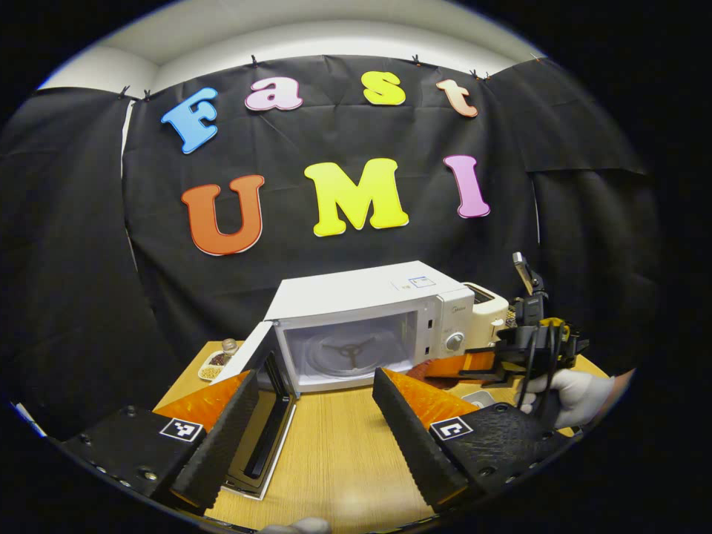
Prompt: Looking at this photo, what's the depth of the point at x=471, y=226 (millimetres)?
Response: 859 mm, roughly.

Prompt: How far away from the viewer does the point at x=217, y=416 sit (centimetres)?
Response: 7.2 cm from the camera.

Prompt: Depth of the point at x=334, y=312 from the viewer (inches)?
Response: 15.2 in or so.

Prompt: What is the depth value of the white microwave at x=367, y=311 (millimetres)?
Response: That's 399 mm.

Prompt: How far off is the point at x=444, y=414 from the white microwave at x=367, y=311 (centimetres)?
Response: About 31.7 cm.

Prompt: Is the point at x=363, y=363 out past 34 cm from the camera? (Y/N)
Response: Y

